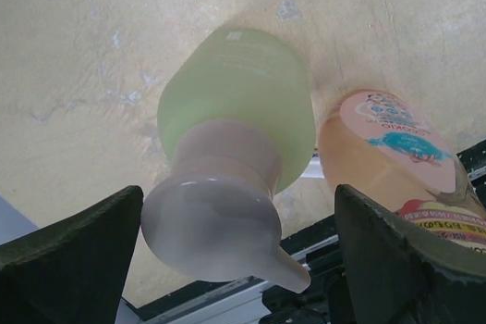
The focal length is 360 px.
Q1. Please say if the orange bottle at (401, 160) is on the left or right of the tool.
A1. Right.

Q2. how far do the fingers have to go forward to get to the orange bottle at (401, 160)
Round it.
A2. 3cm.

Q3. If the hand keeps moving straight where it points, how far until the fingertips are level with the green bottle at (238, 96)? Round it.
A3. 3cm.

